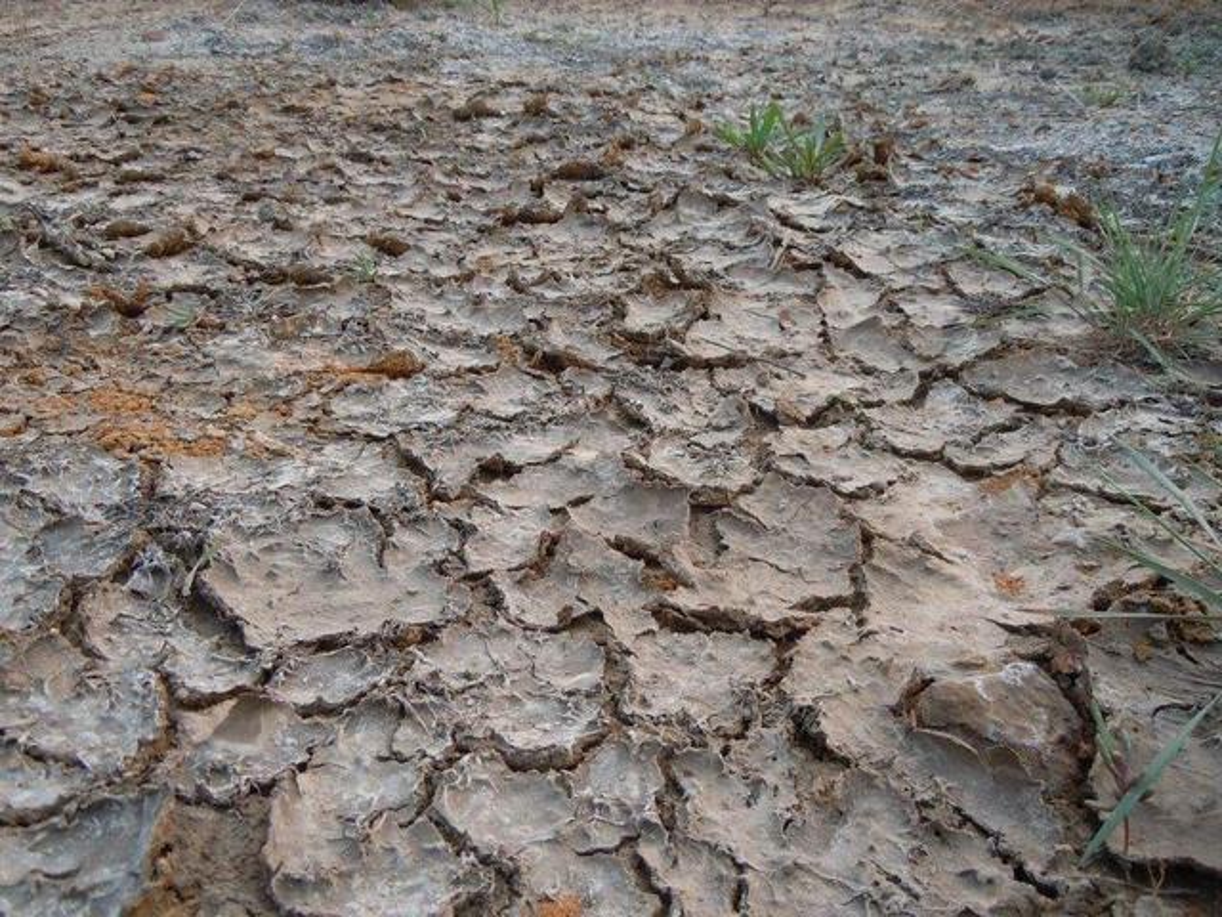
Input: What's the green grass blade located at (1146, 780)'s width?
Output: 0.6 cm
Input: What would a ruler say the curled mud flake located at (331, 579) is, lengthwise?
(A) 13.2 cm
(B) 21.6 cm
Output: (A) 13.2 cm
